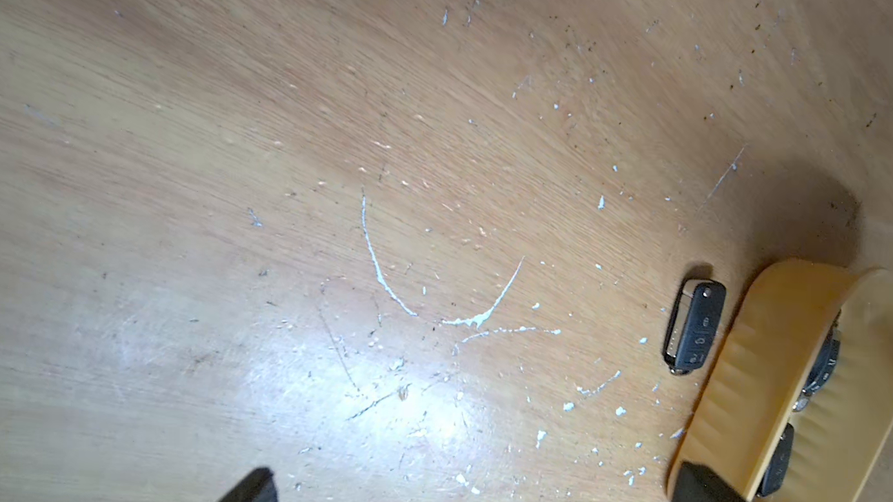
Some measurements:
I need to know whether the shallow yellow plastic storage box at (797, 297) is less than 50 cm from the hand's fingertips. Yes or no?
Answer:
yes
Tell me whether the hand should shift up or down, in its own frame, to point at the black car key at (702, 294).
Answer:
down
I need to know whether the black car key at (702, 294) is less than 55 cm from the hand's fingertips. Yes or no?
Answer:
yes
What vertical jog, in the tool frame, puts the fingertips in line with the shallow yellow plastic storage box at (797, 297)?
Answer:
down: 8.7 cm
